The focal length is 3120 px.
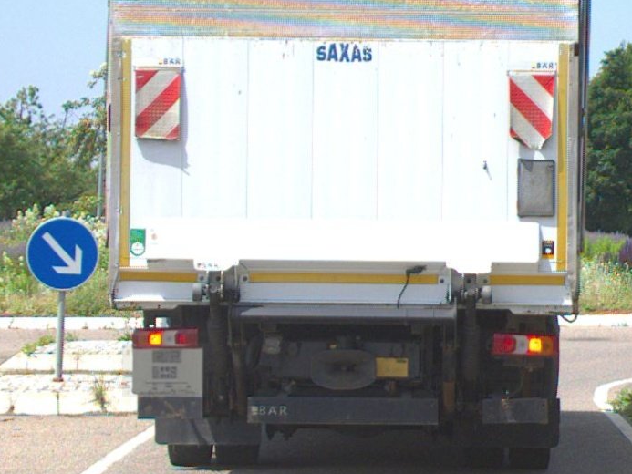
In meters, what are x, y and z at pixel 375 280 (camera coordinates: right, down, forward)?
(0.31, 0.23, 16.55)

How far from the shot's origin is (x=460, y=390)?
55.6ft

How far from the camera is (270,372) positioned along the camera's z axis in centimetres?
1847

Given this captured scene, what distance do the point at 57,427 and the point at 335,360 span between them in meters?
6.34

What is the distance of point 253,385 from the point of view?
17.0 meters

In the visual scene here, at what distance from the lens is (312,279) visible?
16.6 m

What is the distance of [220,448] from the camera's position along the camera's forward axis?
1893 centimetres

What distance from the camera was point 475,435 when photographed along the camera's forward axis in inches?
750

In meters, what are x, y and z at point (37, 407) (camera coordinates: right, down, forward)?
(-2.21, 1.35, 24.99)

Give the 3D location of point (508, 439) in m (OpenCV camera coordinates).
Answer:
(1.16, 1.21, 18.72)

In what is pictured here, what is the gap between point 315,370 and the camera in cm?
1687

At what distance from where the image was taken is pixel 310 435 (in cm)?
1925

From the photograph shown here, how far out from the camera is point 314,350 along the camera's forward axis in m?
16.9
